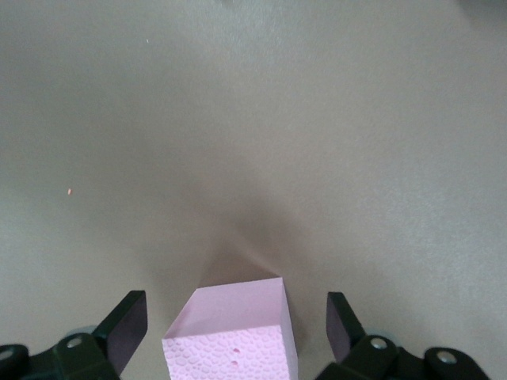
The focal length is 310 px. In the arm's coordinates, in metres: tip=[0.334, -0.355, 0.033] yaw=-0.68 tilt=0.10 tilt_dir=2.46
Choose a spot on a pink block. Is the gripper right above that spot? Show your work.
Pink block: at (231, 332)
Going straight down, the gripper lands at: (236, 309)
Error right in the image ≈ 0.001 m
Error up in the image ≈ -0.003 m
Image right, in the arm's axes = (cos(yaw), sin(yaw)) = (cos(-0.68), sin(-0.68)) = (0.778, -0.629)
Image up, in the arm's axes = (-sin(yaw), cos(yaw)) = (0.629, 0.778)
Move = error right * image right + error up * image up = 0.001 * (0.778, -0.629) + (-0.003) * (0.629, 0.778) = (-0.001, -0.003) m
Target = tip + move = (0.334, -0.355) + (-0.001, -0.003) = (0.333, -0.358) m
Length of the move = sqrt((-0.001)^2 + (-0.003)^2) = 0.003 m
Lined up (within 0.02 m)? 0.003 < 0.02, so yes
